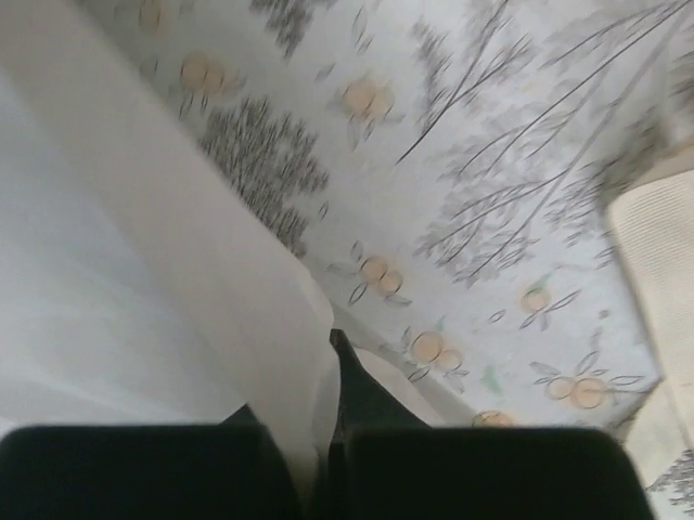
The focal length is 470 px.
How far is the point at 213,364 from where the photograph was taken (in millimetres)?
181

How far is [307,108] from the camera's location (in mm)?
159

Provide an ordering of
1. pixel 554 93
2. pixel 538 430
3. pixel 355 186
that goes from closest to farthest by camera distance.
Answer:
pixel 538 430
pixel 554 93
pixel 355 186

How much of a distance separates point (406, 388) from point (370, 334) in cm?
2.7

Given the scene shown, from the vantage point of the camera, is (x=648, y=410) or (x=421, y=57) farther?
(x=648, y=410)

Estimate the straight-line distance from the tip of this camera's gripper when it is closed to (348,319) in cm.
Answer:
3.3

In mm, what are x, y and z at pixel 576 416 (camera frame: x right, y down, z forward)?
(86, 59, 176)

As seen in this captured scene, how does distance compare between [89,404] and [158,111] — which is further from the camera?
[89,404]

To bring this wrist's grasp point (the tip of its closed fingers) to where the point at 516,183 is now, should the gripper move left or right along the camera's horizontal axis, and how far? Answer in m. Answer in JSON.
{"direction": "right", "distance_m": 0.062}

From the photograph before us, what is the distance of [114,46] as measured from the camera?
0.538 ft

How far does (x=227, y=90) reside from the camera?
0.16 metres

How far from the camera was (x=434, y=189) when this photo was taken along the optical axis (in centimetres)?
16.0

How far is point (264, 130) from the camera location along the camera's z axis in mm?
164

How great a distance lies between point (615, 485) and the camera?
0.03 metres

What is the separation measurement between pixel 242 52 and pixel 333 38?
3.2 centimetres

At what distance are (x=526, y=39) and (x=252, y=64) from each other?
0.09 meters

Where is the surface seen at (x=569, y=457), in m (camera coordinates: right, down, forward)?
(0.015, 0.014, 0.032)

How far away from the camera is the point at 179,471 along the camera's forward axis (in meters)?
0.03

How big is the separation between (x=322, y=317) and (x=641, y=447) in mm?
129

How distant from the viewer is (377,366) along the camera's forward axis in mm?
185

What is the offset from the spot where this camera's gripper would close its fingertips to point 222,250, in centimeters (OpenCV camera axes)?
(-4.0, -2.4, 2.2)

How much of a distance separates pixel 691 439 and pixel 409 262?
0.399 ft

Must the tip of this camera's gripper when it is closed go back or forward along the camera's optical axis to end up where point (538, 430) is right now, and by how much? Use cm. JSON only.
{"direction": "back", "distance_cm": 11.5}

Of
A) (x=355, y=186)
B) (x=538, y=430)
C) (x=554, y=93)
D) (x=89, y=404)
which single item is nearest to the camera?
(x=538, y=430)

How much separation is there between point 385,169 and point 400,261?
0.110 feet

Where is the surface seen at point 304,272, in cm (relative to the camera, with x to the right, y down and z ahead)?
(-1.6, 0.5, 17.8)

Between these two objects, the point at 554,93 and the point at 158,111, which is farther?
the point at 158,111
